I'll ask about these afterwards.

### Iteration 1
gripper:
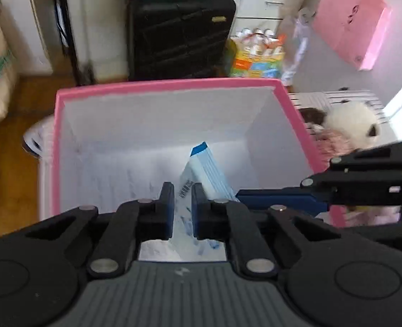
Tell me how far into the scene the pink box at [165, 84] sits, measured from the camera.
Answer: 213 mm

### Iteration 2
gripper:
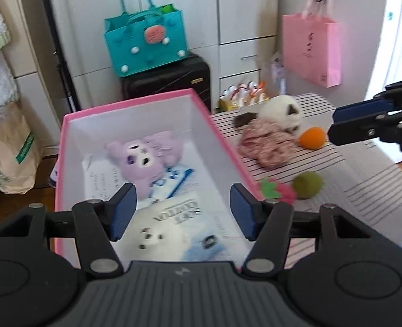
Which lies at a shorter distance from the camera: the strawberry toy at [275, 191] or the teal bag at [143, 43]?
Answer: The strawberry toy
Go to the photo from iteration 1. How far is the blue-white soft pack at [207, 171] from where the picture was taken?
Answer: 167 mm

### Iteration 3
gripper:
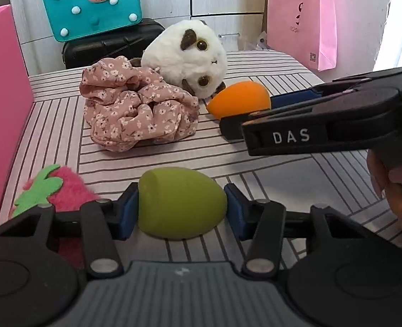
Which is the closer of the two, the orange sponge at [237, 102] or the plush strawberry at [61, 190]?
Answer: The plush strawberry
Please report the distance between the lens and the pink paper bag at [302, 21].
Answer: 707 mm

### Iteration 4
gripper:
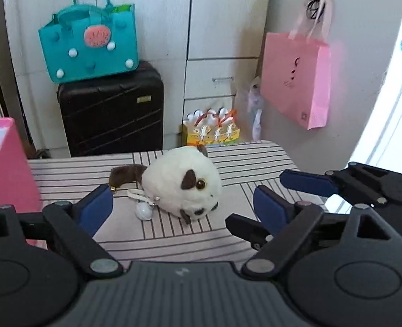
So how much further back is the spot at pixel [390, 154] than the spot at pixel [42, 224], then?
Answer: 643 mm
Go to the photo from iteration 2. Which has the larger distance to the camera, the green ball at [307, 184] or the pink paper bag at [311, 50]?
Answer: The pink paper bag
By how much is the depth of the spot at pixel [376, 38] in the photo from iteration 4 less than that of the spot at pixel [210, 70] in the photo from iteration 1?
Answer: 462 mm

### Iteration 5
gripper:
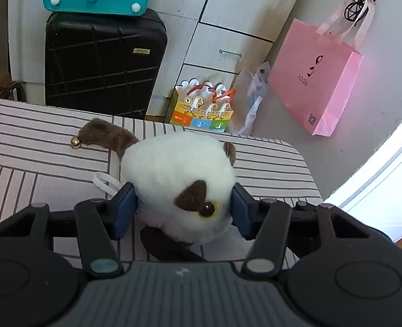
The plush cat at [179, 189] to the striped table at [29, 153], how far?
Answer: 132 mm
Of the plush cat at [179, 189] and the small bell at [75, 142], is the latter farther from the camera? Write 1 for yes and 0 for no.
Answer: 1
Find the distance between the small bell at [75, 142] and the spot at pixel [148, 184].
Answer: 98 mm
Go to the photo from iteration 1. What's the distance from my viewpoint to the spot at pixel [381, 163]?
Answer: 130 mm
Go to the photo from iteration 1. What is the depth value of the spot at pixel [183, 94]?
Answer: 228 mm
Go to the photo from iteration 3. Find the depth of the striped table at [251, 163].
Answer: 198 mm
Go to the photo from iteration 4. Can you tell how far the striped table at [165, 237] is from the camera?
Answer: 268 mm
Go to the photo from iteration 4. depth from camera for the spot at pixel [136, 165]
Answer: 315 mm
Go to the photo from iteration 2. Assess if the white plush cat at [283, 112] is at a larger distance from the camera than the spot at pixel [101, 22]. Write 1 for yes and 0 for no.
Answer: 0
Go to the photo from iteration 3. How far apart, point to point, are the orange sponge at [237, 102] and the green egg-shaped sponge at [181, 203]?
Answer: 114 mm
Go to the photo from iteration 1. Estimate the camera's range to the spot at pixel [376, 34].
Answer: 668 mm
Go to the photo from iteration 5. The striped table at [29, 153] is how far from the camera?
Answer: 180 mm
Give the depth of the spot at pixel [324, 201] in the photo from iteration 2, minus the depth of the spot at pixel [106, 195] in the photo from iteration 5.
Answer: 191 mm
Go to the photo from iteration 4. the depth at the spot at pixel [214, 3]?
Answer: 891 mm
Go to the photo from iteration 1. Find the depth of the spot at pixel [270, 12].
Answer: 1068 mm
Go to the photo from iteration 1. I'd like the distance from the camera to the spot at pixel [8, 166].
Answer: 862 mm
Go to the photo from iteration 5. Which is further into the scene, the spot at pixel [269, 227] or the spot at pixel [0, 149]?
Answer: The spot at pixel [0, 149]
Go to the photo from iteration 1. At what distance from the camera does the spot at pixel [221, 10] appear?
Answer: 749 mm
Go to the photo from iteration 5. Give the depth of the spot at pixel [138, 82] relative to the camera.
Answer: 764 mm
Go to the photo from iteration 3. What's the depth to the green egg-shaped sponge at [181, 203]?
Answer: 127 mm
